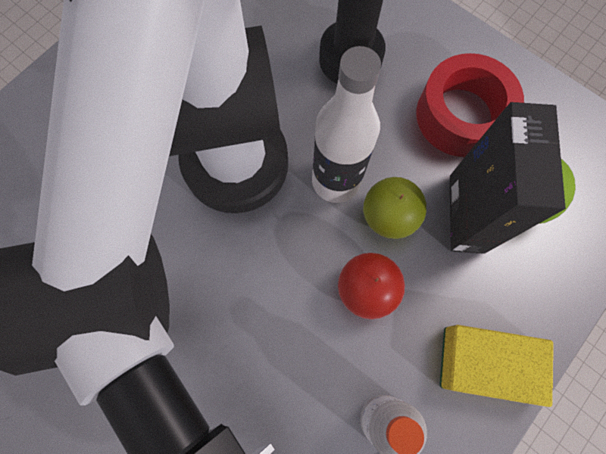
Measure how far the sponge at (498, 365) and the bottle at (347, 128) are from each other. (Unit: inches) Roughly is fine. Number only. 11
Need depth of the box at (507, 179) from the camera. (Unit: inches) Roughly is fine. Number only. 16
If I'm looking through this camera, how far away is the sponge at (498, 365), in inches? Roughly is fine. Number only. 18
Say how much deeper the point at (447, 185) sits than the point at (491, 387). (Unit: inches) Roughly is fine. Number only. 4
